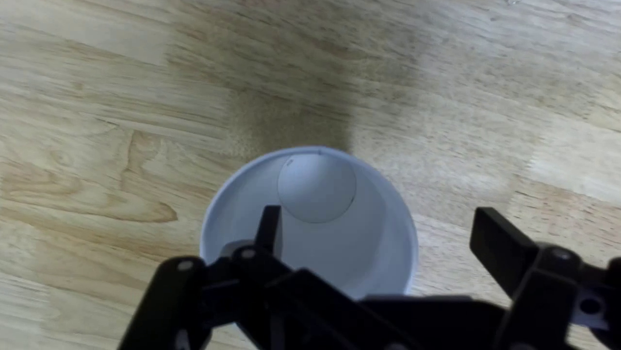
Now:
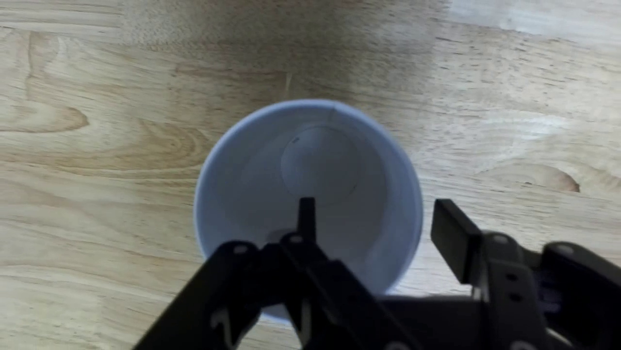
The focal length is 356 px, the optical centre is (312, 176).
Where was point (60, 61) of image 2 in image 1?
[159, 160]
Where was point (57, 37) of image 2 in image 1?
[159, 139]
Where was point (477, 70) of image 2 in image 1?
[546, 222]
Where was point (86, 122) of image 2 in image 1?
[175, 218]
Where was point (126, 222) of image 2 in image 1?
hidden
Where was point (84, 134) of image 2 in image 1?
[171, 228]
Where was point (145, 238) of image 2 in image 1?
hidden
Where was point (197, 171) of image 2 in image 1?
hidden
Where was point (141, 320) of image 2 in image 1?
out of view
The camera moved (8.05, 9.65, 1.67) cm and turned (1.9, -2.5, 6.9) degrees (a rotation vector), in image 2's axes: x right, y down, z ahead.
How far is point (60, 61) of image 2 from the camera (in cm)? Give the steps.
Same point in image 1: (159, 160)
Lens distortion: small
Without the rotation = (159, 160) rotated by (-1.9, 2.5, -6.9) degrees = (177, 189)
Disparity in y = 189 - 61 = 128 px
Pixels from centre = 189 - 176 = 13 px
Depth = (focal length × move down - pixels from centre × move ahead) / disparity = (356 × 9.65 - 13 × 1.67) / 128 = (3435.4 - 21.71) / 128 = 3413.69 / 128 = 26.7 cm
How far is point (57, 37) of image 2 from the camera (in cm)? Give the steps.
Same point in image 1: (159, 139)
Lens distortion: small
Without the rotation = (159, 139) rotated by (-1.9, 2.5, -6.9) degrees = (175, 169)
Disparity in y = 169 - 37 = 132 px
Pixels from centre = 169 - 176 = -7 px
Depth = (focal length × move down - pixels from centre × move ahead) / disparity = (356 × 9.65 - (-7) × 1.67) / 132 = (3435.4 - (-11.69)) / 132 = 3447.09 / 132 = 26.1 cm
